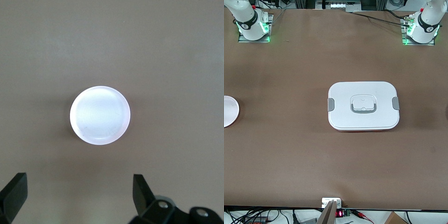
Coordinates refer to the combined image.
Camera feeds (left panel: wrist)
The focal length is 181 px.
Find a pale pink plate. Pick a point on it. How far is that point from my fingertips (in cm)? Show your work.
Where the fingertips would meet: at (81, 178), depth ≈ 16.4 cm
Pale pink plate: at (100, 115), depth ≈ 56.7 cm
Ahead = object depth - fingertip depth = 56.7 - 16.4 = 40.3 cm
Right of the fingertips ≈ 3.1 cm
Down from the fingertips ≈ -5.0 cm
Straight-line distance = √(ahead² + right² + down²) = √(40.3² + 3.1² + (-5.0)²) = 40.7 cm
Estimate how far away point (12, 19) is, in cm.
49.6
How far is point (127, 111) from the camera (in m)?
0.56
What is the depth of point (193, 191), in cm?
65.4
